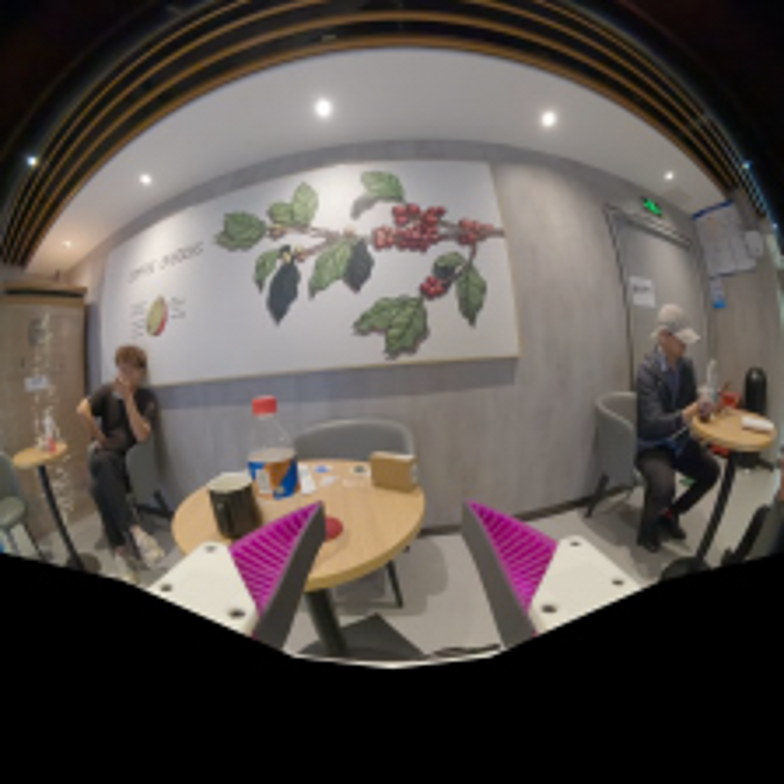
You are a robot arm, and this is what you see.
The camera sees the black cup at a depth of 42.7 centimetres.
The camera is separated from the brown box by 65.4 centimetres.
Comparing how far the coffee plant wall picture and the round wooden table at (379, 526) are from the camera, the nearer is the round wooden table.
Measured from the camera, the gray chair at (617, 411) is 150.7 centimetres away.
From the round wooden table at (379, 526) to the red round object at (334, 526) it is 7.9 centimetres.
